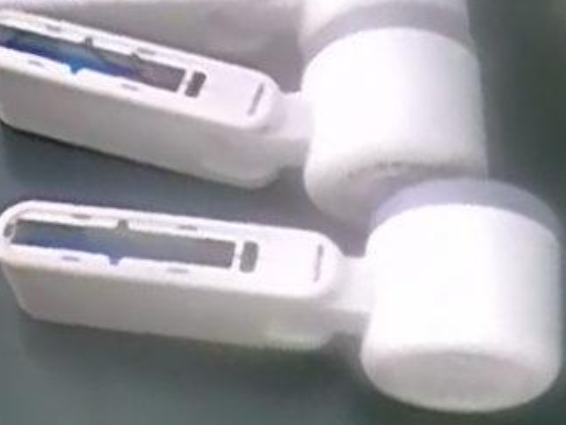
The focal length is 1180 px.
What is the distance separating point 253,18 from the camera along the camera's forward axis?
40.0cm

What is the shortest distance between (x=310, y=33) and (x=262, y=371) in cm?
11.2

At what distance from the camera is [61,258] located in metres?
0.342

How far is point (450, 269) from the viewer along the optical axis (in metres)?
0.333

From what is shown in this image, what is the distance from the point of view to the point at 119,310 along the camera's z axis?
1.183 ft

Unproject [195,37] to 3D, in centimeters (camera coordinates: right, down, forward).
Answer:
(-3.0, -6.0, 40.7)

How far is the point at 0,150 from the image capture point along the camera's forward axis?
40.6cm

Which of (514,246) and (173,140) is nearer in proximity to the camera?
(514,246)

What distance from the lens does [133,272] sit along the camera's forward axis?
0.345 m

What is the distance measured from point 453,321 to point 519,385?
0.109 feet

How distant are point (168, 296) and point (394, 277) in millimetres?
68

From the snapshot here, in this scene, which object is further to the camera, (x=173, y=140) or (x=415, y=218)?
(x=173, y=140)

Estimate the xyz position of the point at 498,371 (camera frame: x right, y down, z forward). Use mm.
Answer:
(63, 47, 342)

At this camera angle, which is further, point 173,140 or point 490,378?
point 173,140

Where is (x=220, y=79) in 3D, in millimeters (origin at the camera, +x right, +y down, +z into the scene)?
(-20, -42, 374)

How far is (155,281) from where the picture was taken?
344 mm

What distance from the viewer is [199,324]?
357 mm

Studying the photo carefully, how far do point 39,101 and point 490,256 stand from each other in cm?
15.7

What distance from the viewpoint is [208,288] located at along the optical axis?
1.128 ft

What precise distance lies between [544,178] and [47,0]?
0.177 meters
